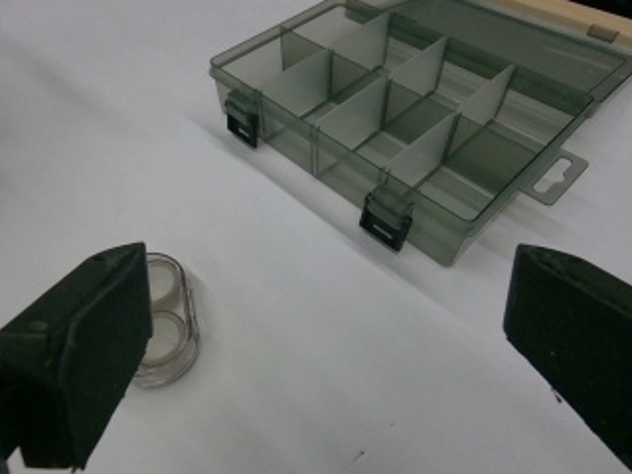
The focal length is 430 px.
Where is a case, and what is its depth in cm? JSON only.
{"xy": [162, 316], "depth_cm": 19.7}
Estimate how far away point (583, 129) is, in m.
0.29
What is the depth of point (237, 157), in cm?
28.4
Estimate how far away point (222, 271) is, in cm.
23.1
